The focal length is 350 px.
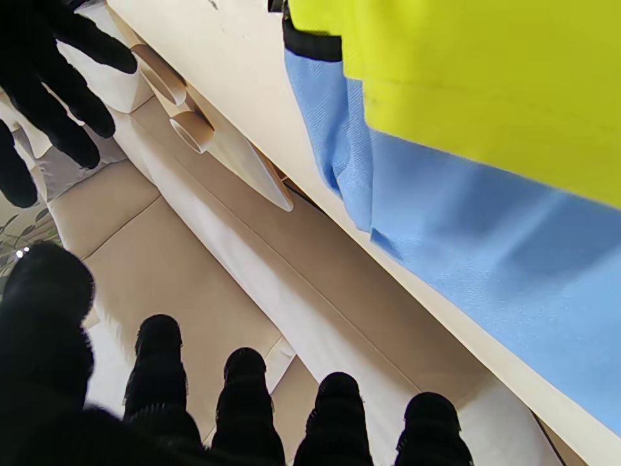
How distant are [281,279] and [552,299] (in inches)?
15.27

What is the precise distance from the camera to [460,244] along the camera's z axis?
0.17 metres

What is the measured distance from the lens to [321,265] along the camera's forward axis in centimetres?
52.4

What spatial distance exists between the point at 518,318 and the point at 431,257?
0.05 metres

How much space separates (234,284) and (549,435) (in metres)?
0.45

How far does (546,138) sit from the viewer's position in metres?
0.11

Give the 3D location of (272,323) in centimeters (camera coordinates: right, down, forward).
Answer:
(-5.8, 13.4, 51.7)

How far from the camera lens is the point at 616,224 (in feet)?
0.37

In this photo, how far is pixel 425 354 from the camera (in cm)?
47.3

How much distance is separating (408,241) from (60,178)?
0.77 m

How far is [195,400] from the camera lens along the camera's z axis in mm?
472

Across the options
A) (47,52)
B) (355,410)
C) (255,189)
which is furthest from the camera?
(255,189)

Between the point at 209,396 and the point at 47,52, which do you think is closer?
the point at 47,52

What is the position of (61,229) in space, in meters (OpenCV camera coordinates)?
(-0.479, -0.007, 0.622)

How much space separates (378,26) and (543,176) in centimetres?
6.8

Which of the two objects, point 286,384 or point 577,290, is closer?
point 577,290

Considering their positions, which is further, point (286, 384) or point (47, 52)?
point (286, 384)

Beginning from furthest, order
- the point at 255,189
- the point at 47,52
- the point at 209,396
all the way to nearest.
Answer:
the point at 255,189
the point at 209,396
the point at 47,52

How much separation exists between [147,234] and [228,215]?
0.16 meters

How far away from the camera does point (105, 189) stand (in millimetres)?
671

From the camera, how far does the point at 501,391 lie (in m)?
0.46

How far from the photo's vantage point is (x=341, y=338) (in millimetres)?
484

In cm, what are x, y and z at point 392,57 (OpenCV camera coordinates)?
(2.6, -5.8, 12.3)
